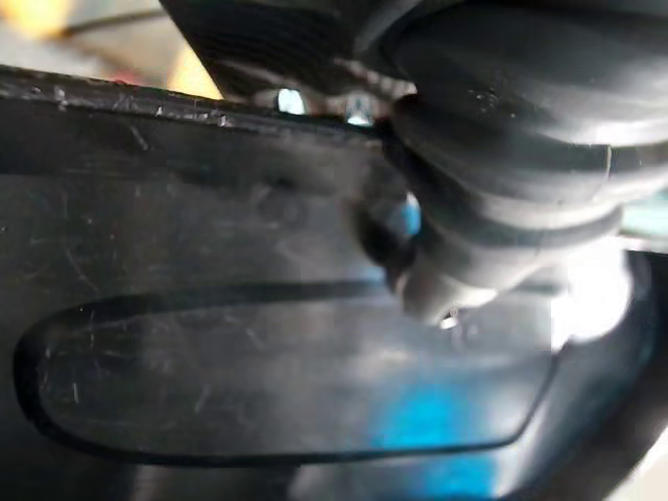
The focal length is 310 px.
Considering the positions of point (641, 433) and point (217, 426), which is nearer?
point (217, 426)

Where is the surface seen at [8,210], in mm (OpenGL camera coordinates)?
(-80, 12, -75)

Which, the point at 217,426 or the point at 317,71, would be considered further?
the point at 217,426

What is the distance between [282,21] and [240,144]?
0.095 ft

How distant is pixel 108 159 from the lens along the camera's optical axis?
76 mm

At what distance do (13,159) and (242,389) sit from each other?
0.08m

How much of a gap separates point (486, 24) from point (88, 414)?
131mm

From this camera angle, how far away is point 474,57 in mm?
42

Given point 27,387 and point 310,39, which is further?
point 27,387

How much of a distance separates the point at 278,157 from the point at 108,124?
0.127 feet

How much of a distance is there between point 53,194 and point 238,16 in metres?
0.06

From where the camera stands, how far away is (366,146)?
87mm

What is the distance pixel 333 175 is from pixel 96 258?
0.221ft

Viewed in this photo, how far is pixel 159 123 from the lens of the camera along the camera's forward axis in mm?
75

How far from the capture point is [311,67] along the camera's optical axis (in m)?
0.07

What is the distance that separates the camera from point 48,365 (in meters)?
0.09

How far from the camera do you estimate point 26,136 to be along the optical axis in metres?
0.07

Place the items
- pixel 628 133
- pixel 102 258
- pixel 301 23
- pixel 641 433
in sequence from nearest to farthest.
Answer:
pixel 628 133
pixel 301 23
pixel 102 258
pixel 641 433

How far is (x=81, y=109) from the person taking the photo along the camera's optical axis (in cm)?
7.1

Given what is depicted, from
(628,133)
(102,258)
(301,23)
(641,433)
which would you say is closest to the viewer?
(628,133)

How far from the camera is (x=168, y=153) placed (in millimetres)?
78

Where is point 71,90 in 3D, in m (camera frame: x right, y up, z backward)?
(-0.059, 0.036, -0.068)

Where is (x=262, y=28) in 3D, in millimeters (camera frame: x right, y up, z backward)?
(-17, 48, -66)
